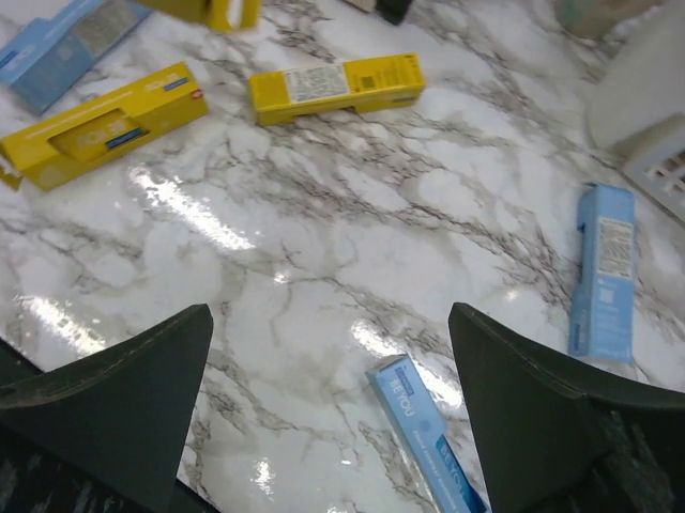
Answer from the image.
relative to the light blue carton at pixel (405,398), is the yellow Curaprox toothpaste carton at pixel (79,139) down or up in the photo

up

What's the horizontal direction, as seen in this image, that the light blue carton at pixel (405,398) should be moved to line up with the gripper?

left

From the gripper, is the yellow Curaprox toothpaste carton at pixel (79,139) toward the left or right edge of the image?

left

